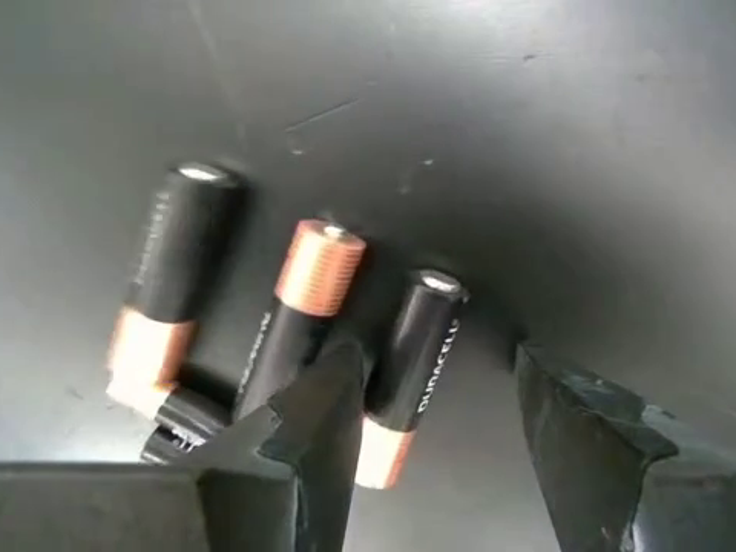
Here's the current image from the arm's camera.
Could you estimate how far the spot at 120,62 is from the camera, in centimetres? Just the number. 11.2
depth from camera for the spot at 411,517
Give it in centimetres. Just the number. 13.5
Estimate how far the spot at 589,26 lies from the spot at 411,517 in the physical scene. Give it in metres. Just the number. 0.126
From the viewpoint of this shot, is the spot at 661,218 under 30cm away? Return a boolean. true
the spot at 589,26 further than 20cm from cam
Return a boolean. false
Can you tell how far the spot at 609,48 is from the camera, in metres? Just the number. 0.098
